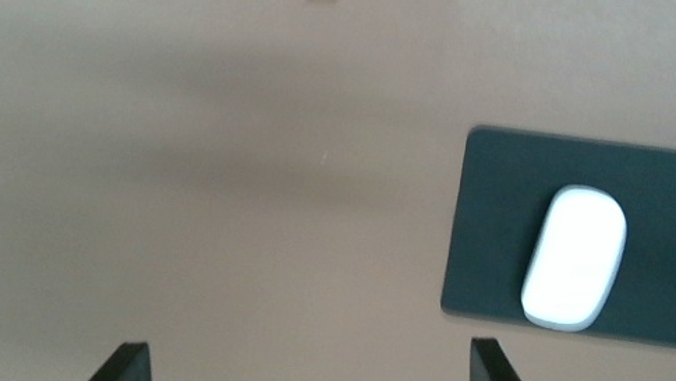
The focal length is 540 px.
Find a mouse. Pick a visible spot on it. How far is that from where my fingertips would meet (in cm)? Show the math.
Where the fingertips would meet: at (313, 350), depth ≈ 16.4 cm
Mouse: at (576, 258), depth ≈ 40.9 cm
Forward = object depth - fingertip depth = 40.9 - 16.4 = 24.5 cm
Right of the fingertips ≈ 18.5 cm
Down from the fingertips ≈ 2.4 cm
Total distance = sqrt(forward^2 + right^2 + down^2) = sqrt(24.5^2 + 18.5^2 + 2.4^2) = 30.8 cm
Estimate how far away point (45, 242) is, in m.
0.47
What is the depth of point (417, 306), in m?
0.45
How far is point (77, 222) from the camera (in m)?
0.46
